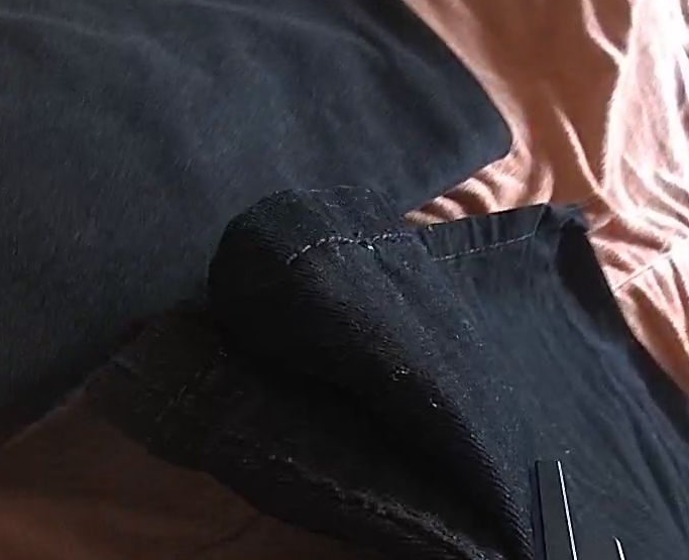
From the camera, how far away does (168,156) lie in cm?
17.1

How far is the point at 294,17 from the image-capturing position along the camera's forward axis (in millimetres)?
254

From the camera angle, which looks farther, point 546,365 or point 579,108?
point 579,108

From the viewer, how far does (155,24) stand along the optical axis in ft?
0.690

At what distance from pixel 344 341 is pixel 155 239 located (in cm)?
7.7

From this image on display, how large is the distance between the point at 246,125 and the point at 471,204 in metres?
0.131

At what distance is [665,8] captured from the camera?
47.4 centimetres

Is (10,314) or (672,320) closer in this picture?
(10,314)

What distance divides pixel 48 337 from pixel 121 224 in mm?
35

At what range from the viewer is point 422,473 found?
0.299ft

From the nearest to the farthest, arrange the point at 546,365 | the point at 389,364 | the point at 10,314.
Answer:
the point at 389,364 < the point at 10,314 < the point at 546,365

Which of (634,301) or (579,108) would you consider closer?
(634,301)

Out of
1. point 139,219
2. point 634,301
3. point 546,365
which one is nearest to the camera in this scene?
point 139,219

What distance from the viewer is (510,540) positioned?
0.279ft

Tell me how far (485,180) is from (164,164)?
19.1cm

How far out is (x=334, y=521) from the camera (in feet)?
0.294

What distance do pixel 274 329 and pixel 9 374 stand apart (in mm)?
67

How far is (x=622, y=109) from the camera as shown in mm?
415

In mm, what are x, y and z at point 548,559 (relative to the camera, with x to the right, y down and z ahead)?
(29, 43, 84)

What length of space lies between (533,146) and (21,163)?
0.299m

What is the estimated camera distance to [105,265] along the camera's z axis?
0.467 feet

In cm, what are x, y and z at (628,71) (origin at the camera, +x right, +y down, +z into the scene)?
(21.2, -16.7, 42.6)

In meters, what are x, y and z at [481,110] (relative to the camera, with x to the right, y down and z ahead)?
(0.060, -0.078, 0.271)
